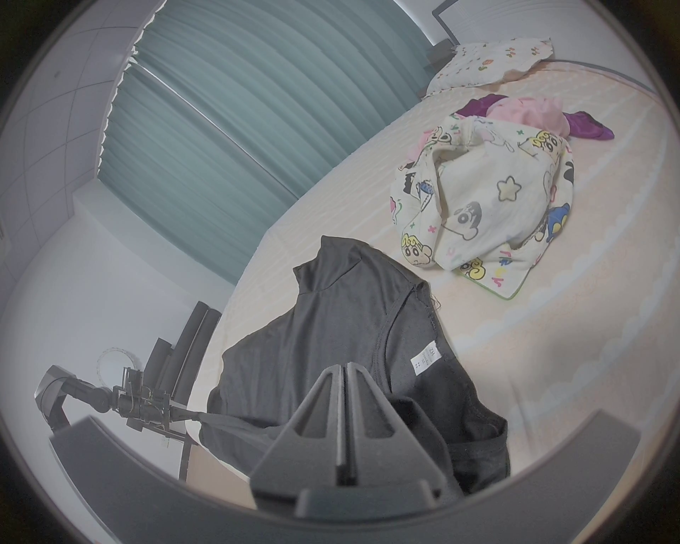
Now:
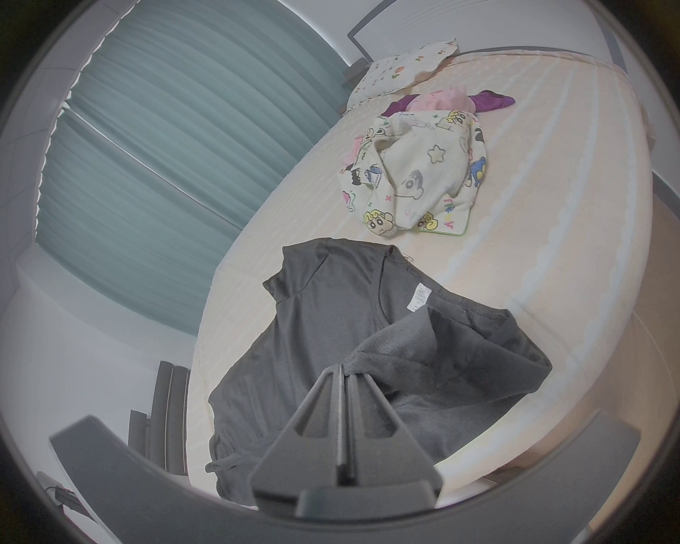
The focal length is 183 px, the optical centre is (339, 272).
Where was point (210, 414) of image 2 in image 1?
[220, 367]
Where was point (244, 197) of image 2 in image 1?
[307, 168]
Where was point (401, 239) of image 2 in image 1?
[438, 275]
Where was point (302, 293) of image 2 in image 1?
[324, 293]
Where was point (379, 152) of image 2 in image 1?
[438, 165]
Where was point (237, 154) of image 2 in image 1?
[305, 124]
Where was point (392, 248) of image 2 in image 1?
[423, 284]
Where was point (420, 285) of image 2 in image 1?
[432, 343]
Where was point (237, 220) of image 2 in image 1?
[295, 189]
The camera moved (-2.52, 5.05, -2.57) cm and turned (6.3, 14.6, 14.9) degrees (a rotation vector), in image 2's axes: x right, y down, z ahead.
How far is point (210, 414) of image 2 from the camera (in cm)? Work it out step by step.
Match in image 1: (220, 367)
Lens distortion: too large to triangulate
Depth by eye ≈ 38.1 cm
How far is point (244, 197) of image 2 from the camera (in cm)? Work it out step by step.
Match in image 1: (307, 168)
Lens distortion: too large to triangulate
Depth by eye ≈ 138.9 cm
